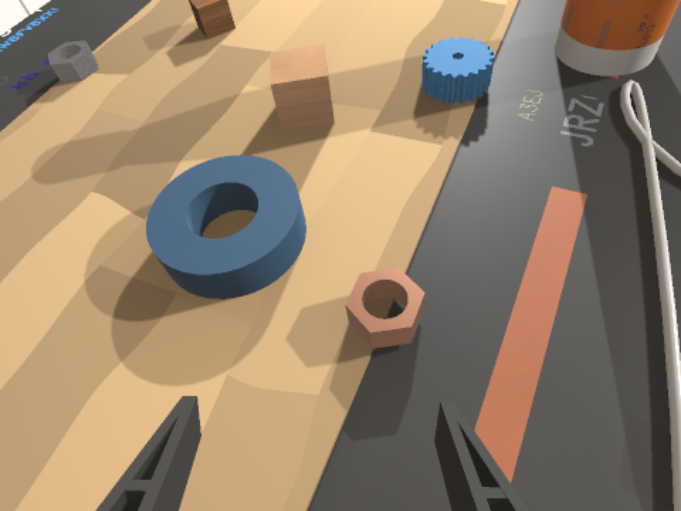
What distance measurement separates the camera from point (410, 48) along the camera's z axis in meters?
0.293

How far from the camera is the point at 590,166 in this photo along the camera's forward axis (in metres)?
0.226

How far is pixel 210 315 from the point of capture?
197 millimetres

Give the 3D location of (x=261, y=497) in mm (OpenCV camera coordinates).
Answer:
(-26, 78, 155)

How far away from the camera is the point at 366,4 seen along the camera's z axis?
0.329 m

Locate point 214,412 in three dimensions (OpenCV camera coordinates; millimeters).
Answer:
(-46, 57, 173)

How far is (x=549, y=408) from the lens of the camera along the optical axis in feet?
0.541

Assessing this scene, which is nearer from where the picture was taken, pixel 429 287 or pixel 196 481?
pixel 196 481

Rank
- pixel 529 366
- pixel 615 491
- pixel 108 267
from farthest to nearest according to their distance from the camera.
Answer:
pixel 108 267 → pixel 529 366 → pixel 615 491

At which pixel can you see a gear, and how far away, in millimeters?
(457, 70), 248 millimeters

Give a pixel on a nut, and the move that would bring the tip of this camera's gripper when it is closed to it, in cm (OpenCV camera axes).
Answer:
(385, 288), offset (2.3, -2.8, 6.7)

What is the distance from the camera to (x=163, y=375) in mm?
183

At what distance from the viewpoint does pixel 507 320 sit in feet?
0.608

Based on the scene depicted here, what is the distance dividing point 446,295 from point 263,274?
75mm

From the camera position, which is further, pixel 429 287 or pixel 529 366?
pixel 429 287

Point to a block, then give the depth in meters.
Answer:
[212, 17], 0.317 meters

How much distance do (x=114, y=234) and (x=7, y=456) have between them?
102 millimetres

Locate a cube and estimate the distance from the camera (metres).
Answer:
[301,87], 0.240 metres

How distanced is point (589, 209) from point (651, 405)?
0.086 m

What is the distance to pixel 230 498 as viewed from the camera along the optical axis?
15.5 cm

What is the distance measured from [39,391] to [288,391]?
100mm
